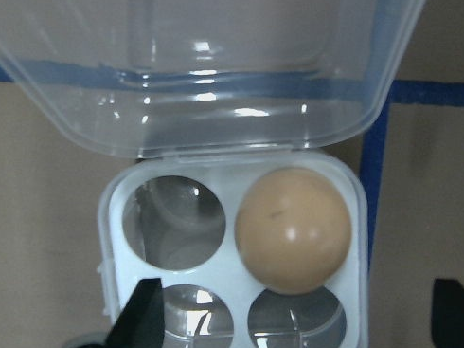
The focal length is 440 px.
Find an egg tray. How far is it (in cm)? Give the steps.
Location: (237, 298)
Edge pixels: (102, 262), (365, 262)
Span in pixels = 365 - 102 = 263 px
Real span ≈ 10.2 cm
Depth = focal length * real span / span in pixels = 440 * 10.2 / 263 = 17.1 cm
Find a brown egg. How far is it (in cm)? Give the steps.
Location: (294, 227)
Edge pixels: (249, 270), (335, 189)
Span in pixels = sqrt((335 - 249)^2 + (270 - 189)^2) = 118 px
Real span ≈ 4.0 cm
Depth = focal length * real span / span in pixels = 440 * 4.0 / 118 = 14.9 cm
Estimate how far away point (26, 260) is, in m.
0.207
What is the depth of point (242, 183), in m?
0.157
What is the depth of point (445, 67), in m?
0.187
